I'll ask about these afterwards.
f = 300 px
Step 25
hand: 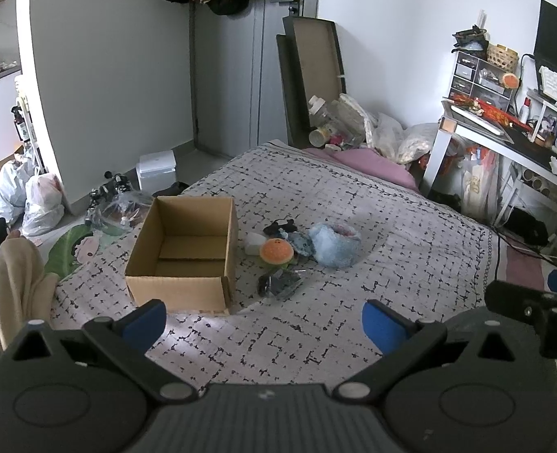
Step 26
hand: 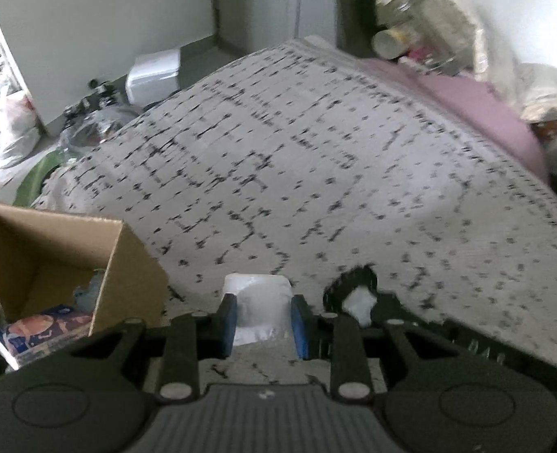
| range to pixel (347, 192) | 28 cm |
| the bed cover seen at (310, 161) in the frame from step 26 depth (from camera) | 30 cm |
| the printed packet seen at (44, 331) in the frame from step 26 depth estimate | 15 cm |
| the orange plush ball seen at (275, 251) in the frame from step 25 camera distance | 52 cm |
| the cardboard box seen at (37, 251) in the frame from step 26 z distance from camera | 21 cm |
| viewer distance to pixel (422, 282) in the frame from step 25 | 52 cm |
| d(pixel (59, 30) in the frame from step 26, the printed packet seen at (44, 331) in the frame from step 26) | 113 cm |
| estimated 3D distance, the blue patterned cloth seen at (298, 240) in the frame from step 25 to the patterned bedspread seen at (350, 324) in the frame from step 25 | 18 cm |
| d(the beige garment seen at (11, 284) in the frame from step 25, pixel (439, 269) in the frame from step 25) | 81 cm |
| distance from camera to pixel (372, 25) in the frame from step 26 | 48 cm |
